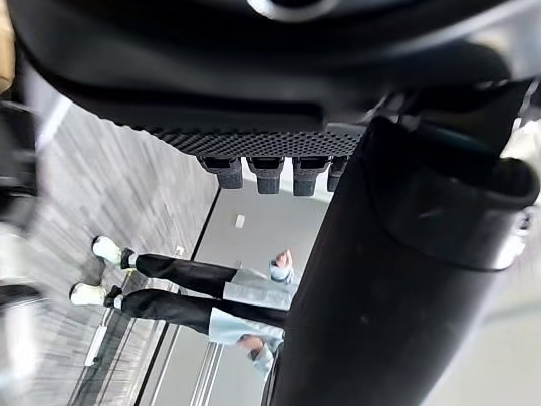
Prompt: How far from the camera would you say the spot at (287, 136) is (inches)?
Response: 3.2 inches

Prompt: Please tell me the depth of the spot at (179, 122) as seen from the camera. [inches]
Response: 2.9 inches

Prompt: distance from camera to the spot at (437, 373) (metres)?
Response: 0.067 metres

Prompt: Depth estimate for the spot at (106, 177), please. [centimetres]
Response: 137.6 centimetres

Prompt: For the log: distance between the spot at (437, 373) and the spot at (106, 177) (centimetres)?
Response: 151.3 centimetres

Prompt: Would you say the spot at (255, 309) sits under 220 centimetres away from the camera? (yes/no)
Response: Yes

